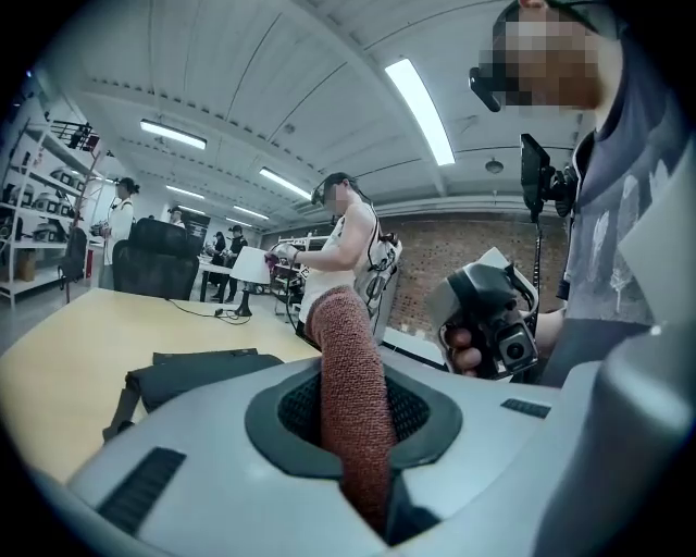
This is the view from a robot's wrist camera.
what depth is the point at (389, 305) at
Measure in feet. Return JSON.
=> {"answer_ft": 9.3}
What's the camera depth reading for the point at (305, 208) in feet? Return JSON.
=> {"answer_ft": 13.9}
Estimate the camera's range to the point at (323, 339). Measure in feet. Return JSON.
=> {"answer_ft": 0.3}
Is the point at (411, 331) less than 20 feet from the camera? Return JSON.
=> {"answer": true}
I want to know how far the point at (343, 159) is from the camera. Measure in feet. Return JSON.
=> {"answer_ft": 7.7}
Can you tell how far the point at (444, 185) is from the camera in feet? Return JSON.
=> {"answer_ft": 7.0}
